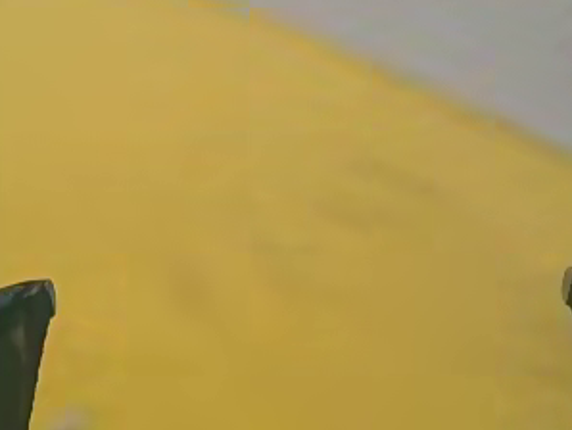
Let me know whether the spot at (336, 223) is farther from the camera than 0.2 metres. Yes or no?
Yes
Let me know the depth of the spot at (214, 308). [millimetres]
244 millimetres
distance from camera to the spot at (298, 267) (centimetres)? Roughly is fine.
27 centimetres
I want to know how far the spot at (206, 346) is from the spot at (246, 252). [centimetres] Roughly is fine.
4 centimetres
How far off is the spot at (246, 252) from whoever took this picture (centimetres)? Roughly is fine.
27 centimetres
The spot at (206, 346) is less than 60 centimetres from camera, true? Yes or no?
Yes
